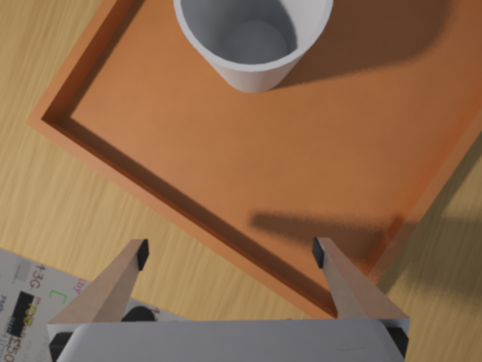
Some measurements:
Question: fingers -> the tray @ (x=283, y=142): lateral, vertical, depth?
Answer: right by 1.4 inches; up by 1.5 inches; forward by 2.8 inches

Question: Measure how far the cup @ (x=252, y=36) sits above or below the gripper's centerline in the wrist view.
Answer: up by 4.2 inches

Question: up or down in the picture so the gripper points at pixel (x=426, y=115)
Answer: up

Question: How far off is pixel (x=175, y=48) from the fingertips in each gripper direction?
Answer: left by 1.5 inches; up by 3.9 inches; forward by 3.8 inches

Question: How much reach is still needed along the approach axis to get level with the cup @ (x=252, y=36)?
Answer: approx. 3.6 inches

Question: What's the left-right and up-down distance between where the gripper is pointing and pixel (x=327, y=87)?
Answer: right by 2.6 inches; up by 2.9 inches

